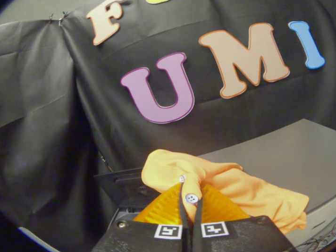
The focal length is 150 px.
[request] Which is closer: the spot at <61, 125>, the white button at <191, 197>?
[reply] the white button at <191, 197>
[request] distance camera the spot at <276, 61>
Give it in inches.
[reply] 17.9 in
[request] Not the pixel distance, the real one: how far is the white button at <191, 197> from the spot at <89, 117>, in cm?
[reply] 66.7 cm
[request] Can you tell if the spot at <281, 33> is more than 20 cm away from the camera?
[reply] yes
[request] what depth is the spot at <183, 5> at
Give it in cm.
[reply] 46.5 cm
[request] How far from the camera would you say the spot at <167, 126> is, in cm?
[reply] 67.0 cm
